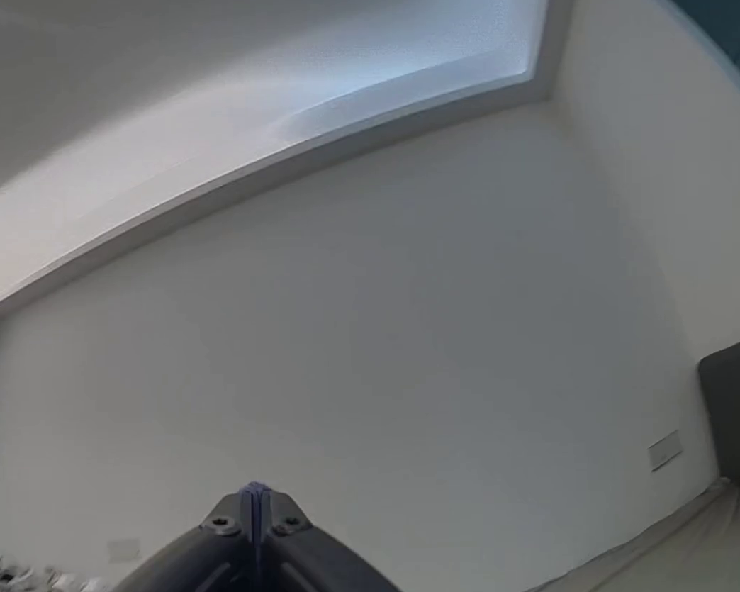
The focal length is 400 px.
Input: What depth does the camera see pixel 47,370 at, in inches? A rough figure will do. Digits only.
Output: 59
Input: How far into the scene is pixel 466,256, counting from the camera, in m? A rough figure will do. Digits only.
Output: 1.56
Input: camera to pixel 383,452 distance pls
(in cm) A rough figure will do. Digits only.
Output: 133
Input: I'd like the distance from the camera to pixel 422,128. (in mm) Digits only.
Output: 1747
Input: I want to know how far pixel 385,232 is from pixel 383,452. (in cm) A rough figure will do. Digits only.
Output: 84
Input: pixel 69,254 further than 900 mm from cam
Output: Yep
